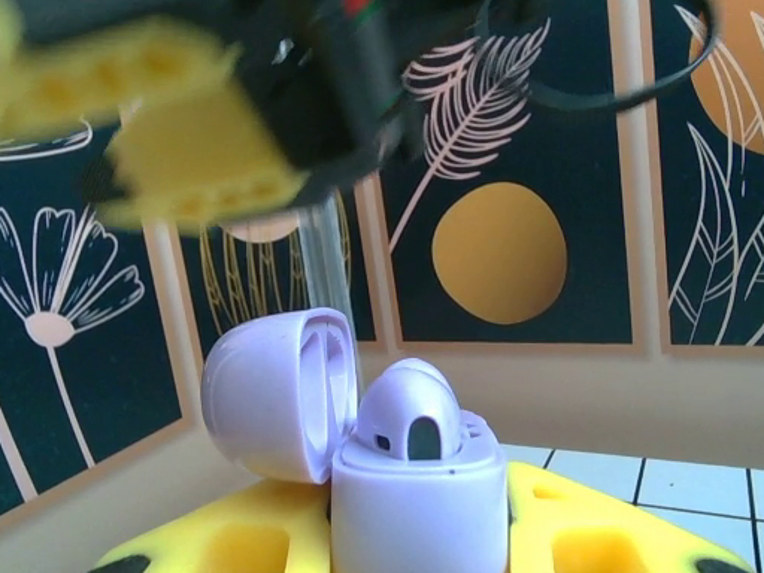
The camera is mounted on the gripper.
the purple earbud @ (409, 423) width (real) (cm) = 1.2
est. distance the purple earbud @ (409, 423) to the pale purple charging case @ (417, 528) (cm) = 1.1
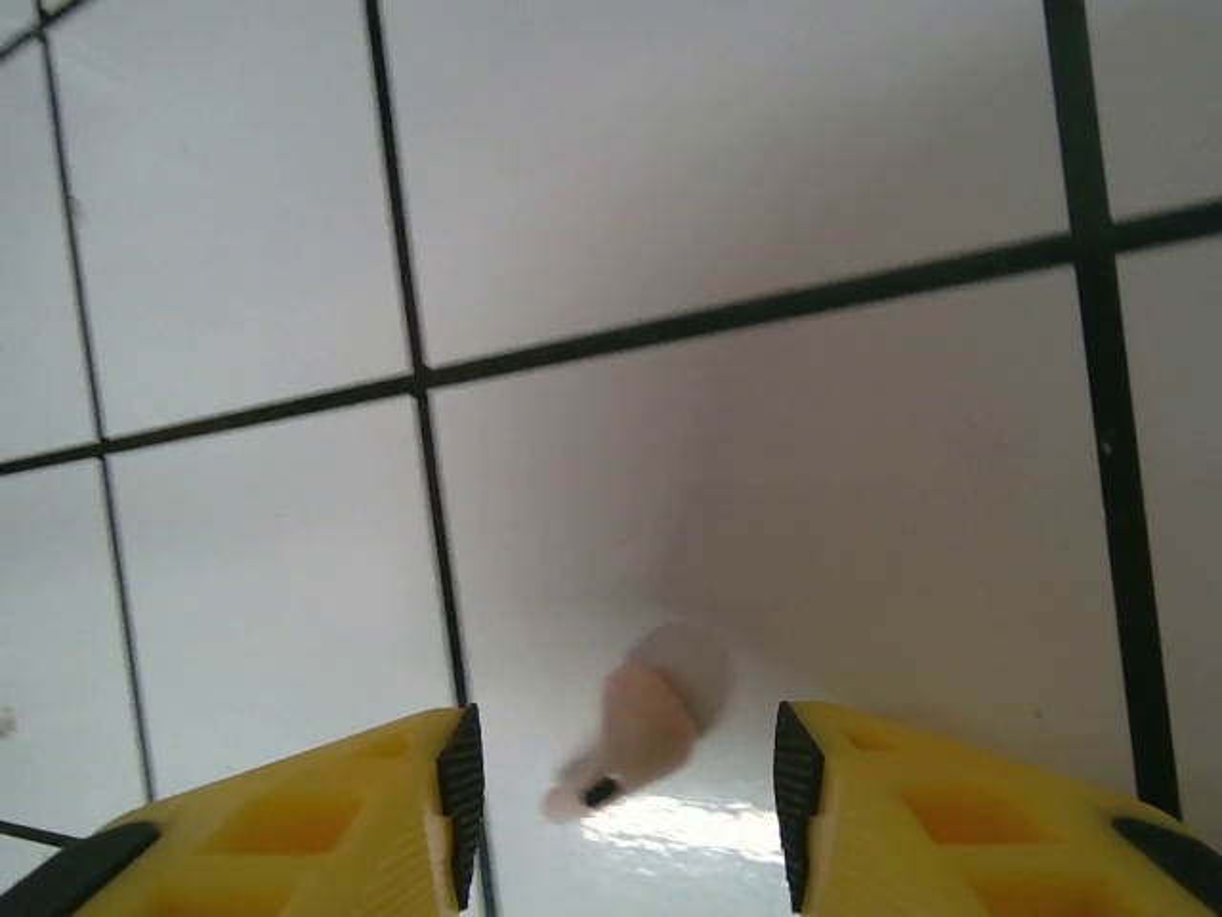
the pale pink wireless earbud @ (640, 736) width (real) (cm) = 1.5
est. distance the glossy white tiled tabletop @ (802, 191) to the pale pink wireless earbud @ (640, 736) (cm) = 8.2
